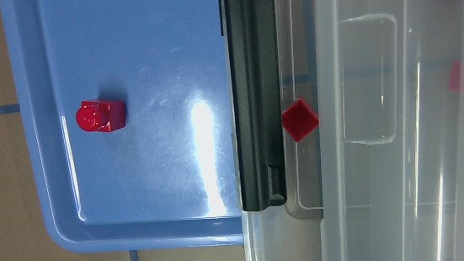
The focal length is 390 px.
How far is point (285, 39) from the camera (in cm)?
41.4
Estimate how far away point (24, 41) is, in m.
0.403
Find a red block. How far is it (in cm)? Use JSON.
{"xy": [300, 119], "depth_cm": 37.8}
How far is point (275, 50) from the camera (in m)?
0.260
